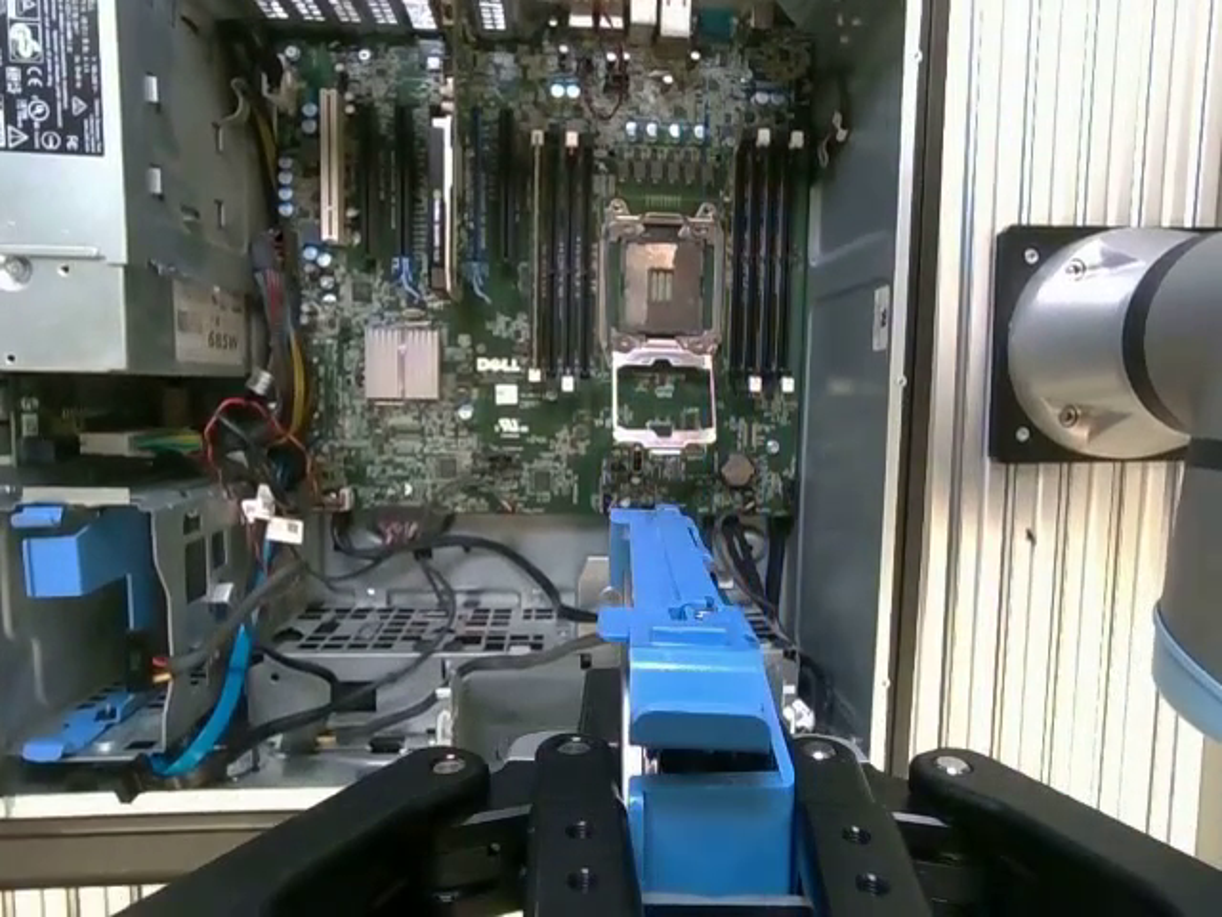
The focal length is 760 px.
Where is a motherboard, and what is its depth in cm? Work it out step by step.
Position in the image: (545, 230)
Edge pixels: (295, 268), (805, 274)
Span in pixels = sqrt((805 - 295)**2 + (274 - 268)**2) = 510 px
True span ~ 31.5 cm
Distance from the camera = focal length * true span / span in pixels = 760 * 31.5 / 510 = 46.9 cm
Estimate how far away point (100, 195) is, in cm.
30.6
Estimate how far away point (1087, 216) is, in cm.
52.0
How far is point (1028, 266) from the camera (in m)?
0.513
